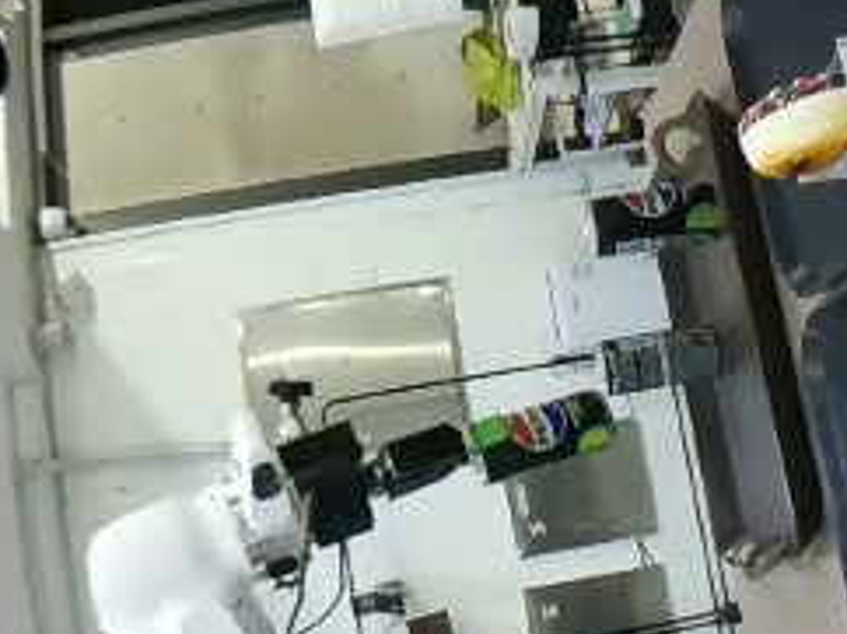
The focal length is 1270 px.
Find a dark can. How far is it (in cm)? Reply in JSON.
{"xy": [649, 222], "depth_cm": 106.4}
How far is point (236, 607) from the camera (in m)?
0.92
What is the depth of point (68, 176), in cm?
368.3
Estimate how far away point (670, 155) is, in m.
1.19
